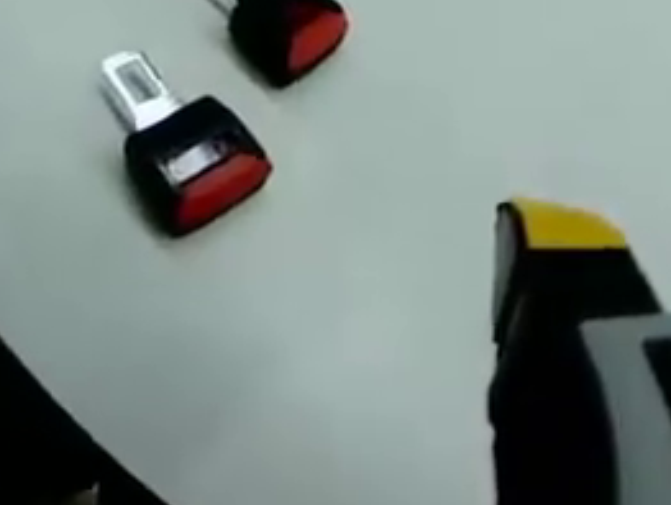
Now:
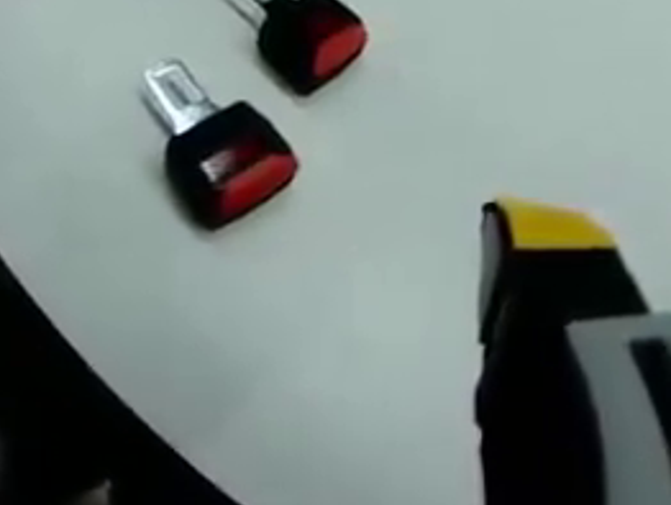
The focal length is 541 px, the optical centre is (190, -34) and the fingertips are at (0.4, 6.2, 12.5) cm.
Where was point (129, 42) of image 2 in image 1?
[90, 30]
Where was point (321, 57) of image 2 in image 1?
[297, 48]
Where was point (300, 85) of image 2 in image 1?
[275, 78]
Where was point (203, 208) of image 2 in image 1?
[165, 214]
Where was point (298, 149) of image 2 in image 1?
[270, 149]
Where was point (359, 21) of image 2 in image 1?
[340, 9]
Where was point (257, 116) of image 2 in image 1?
[225, 112]
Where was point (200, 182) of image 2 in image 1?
[162, 185]
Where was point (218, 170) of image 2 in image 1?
[182, 172]
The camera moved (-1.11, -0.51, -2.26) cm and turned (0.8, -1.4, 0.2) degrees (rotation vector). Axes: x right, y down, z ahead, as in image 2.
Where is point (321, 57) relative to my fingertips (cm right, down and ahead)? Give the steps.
Match in image 1: (297, 48)
Lens distortion: too large to triangulate
Depth: about 27.7 cm
Right of the camera: about 6.9 cm
Down from the camera: about 4.8 cm
From the fingertips = (right, down, depth) - fingertips = (6.9, 4.8, 27.7) - (0.4, 6.2, 12.5) = (6.5, -1.4, 15.2) cm
Between the fingers? no
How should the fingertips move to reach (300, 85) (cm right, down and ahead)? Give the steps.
Match in image 1: (275, 78)
Lens distortion: too large to triangulate
Depth: about 28.4 cm
Right of the camera: about 6.0 cm
Down from the camera: about 6.5 cm
From the fingertips = (right, down, depth) - fingertips = (6.0, 6.5, 28.4) - (0.4, 6.2, 12.5) = (5.6, 0.3, 15.9) cm
Between the fingers? no
